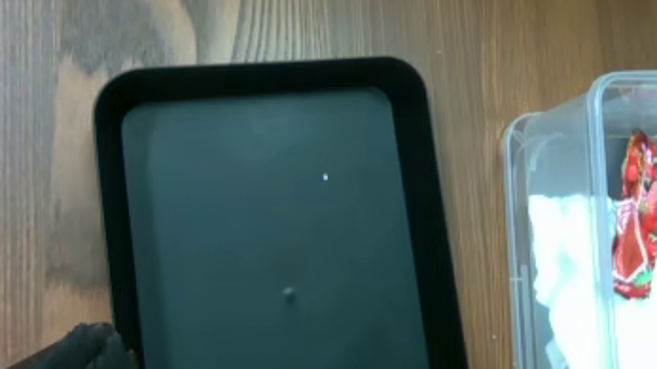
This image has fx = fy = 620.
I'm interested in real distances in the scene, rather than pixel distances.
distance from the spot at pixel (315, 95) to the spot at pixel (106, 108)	4.8 inches
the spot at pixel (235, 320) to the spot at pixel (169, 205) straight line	3.1 inches
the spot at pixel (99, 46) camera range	14.8 inches
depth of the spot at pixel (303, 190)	15.5 inches
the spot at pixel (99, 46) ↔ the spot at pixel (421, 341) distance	10.5 inches
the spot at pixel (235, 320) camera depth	14.9 inches
